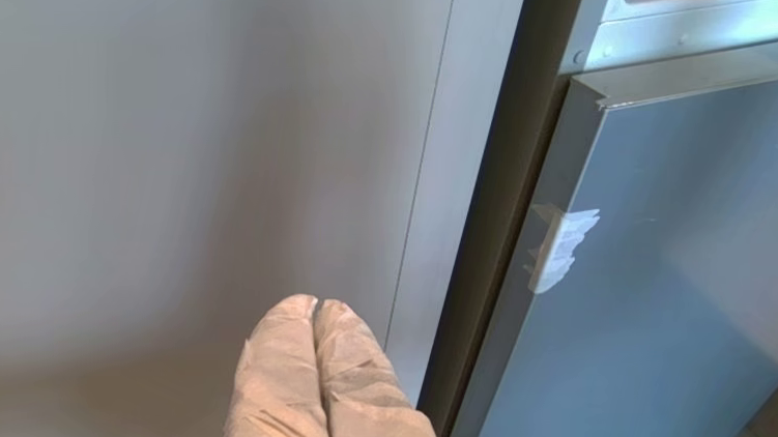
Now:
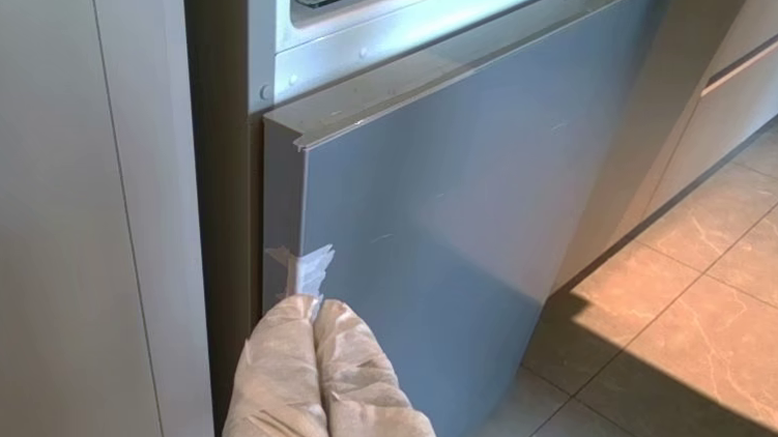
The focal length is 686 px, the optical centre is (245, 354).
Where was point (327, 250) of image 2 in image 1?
[594, 214]
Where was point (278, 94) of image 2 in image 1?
[589, 62]
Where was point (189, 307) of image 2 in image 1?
[445, 243]
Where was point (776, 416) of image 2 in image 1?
out of view
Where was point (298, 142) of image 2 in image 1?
[601, 102]
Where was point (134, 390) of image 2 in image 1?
[375, 305]
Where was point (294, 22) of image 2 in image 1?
out of view
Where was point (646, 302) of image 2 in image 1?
out of view
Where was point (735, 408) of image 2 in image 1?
out of view
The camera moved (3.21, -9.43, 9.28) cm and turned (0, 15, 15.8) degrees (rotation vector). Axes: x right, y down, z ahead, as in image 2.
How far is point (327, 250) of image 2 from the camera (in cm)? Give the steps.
Same point in image 1: (594, 214)
Lens distortion: small
Corrected for the turn = (594, 214) rotated by (0, -15, -15.8) degrees = (347, 166)
Parallax in y = 166 - 250 = -84 px
Pixels from centre = 166 - 354 = -188 px
Depth = (focal length * move down - pixels from centre * move ahead) / parallax = (686 * (-9.43) - (-188) * 9.28) / (-84) = (-6468.98 - (-1744.64)) / (-84) = -4724.34 / (-84) = 56.2 cm
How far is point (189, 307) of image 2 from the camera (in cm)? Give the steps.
Same point in image 1: (445, 243)
Lens distortion: small
Corrected for the turn = (445, 243) rotated by (0, -15, -15.8) degrees = (226, 222)
Parallax in y = 222 - 307 = -85 px
Pixels from centre = 222 - 354 = -132 px
Depth = (focal length * move down - pixels from centre * move ahead) / parallax = (686 * (-9.43) - (-132) * 9.28) / (-85) = (-6468.98 - (-1224.96)) / (-85) = -5244.02 / (-85) = 61.7 cm
